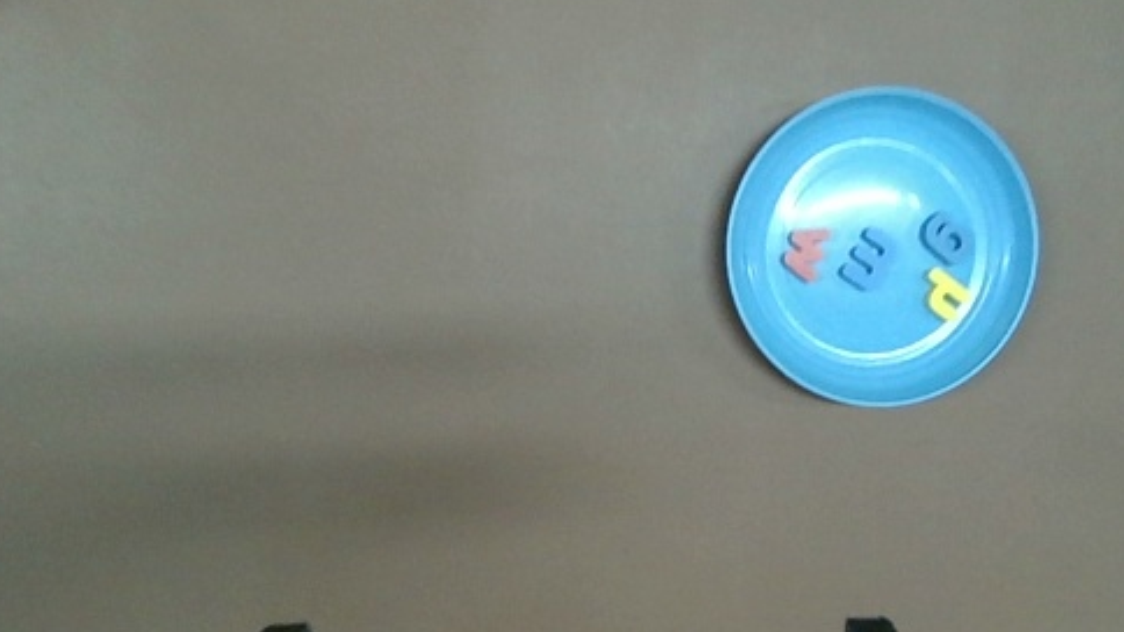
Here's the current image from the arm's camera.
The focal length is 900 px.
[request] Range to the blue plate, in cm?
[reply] 57 centimetres
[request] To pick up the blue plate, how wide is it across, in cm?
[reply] 20 centimetres
